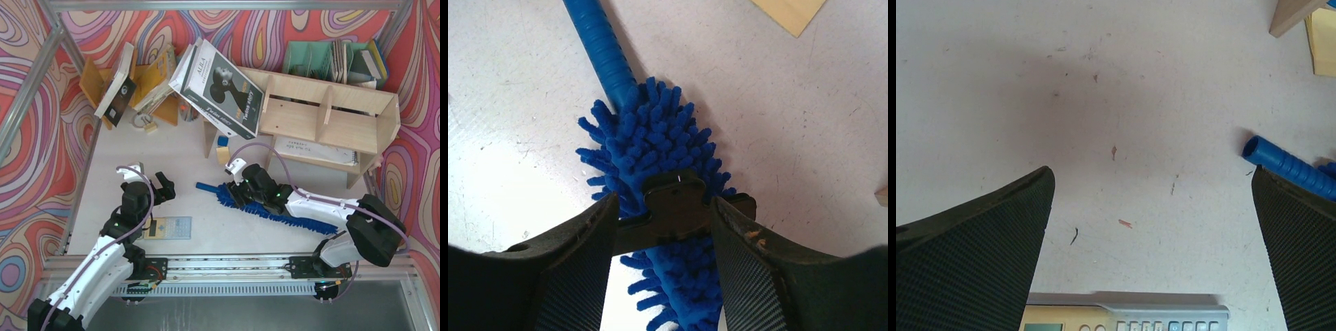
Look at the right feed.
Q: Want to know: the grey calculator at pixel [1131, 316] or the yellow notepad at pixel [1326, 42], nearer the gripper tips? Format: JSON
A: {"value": "grey calculator"}
